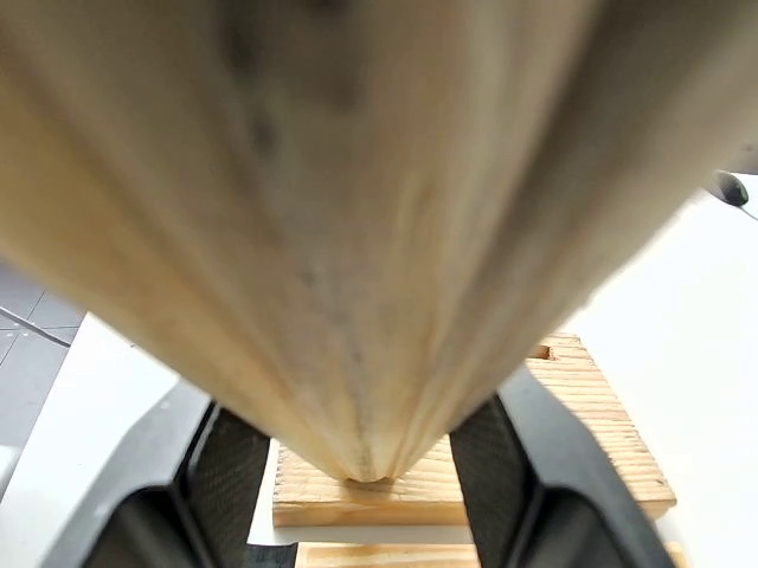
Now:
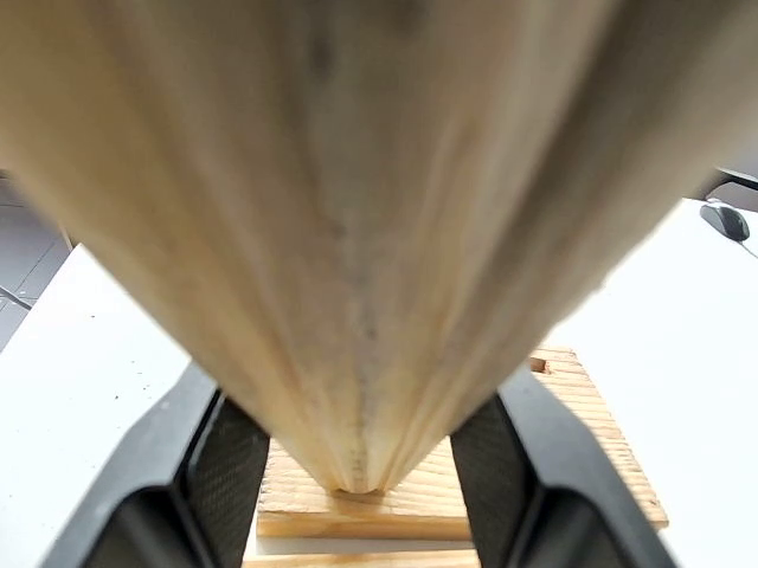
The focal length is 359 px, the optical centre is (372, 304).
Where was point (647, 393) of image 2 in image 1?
[658, 378]
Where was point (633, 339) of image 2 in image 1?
[638, 327]
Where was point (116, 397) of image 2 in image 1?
hidden
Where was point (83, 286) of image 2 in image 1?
hidden
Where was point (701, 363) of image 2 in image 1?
[703, 345]
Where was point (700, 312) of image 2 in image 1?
[696, 296]
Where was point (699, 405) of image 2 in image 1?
[706, 385]
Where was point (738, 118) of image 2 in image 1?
out of view
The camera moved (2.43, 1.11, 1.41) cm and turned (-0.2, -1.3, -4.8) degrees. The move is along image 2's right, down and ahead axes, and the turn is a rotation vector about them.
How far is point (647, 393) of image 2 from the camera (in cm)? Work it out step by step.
In image 1: (658, 378)
Lens distortion: small
Without the rotation = (658, 378) rotated by (0.2, 1.3, 4.8) degrees = (664, 402)
Shift in x = 664 − 647 = 17 px
Pixels from centre = 664 − 372 = 292 px
Depth = (focal length × move right − pixels from centre × move ahead) ÷ shift = (359 × 2.43 − 292 × 1.41) ÷ 17 = (872.37 − 411.72) ÷ 17 = 460.65 ÷ 17 = 27.1 cm
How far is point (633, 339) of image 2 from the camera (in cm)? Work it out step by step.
In image 1: (638, 327)
Lens distortion: small
Without the rotation = (638, 327) rotated by (0.2, 1.3, 4.8) degrees = (648, 349)
Shift in x = 648 − 633 = 15 px
Pixels from centre = 648 − 372 = 276 px
Depth = (focal length × move right − pixels from centre × move ahead) ÷ shift = (359 × 2.43 − 276 × 1.41) ÷ 15 = (872.37 − 389.16) ÷ 15 = 483.21 ÷ 15 = 32.2 cm
